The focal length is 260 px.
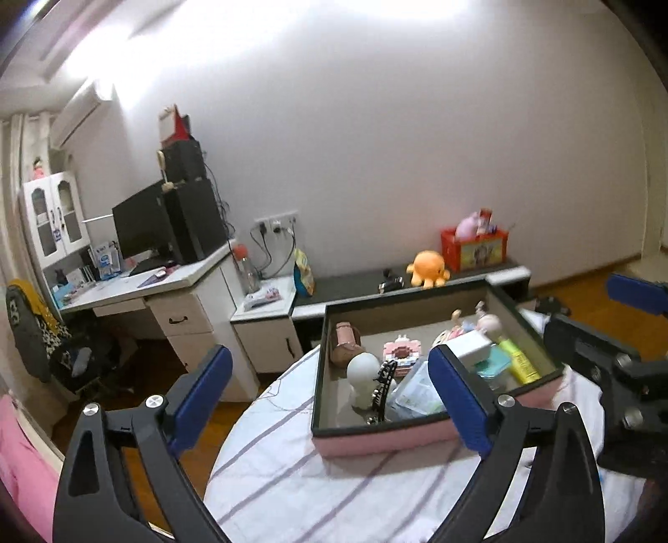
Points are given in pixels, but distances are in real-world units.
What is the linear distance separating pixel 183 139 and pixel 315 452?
1.293 m

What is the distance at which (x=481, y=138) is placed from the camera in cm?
106.3

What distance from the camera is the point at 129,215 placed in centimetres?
117.5

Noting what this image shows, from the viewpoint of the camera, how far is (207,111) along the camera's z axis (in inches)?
42.86

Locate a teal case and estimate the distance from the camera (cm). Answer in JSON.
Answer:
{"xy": [497, 364], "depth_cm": 23.6}

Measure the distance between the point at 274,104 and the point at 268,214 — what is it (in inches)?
23.30

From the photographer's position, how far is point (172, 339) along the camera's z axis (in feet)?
3.321

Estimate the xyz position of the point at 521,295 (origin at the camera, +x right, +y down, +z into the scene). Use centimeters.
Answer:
(95.1, 10.0, 100.0)

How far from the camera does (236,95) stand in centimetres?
105.2

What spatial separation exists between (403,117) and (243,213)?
98.1 cm

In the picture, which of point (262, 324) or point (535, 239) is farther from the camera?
point (535, 239)

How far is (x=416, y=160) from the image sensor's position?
115.3cm

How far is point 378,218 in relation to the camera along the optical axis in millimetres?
1286

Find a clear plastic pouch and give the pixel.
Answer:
(418,393)

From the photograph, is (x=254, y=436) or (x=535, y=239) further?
(x=535, y=239)

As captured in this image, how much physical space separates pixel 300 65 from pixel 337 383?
1.385 m

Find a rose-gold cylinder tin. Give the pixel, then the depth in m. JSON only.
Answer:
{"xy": [345, 337], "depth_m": 0.348}

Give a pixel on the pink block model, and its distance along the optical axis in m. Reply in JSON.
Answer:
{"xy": [402, 350], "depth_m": 0.320}

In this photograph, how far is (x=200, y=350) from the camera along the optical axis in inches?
40.42

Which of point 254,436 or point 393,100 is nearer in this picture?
point 254,436

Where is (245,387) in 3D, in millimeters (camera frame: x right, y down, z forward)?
(-401, 552, 1133)

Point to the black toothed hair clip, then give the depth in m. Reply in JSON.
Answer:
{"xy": [381, 386], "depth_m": 0.237}
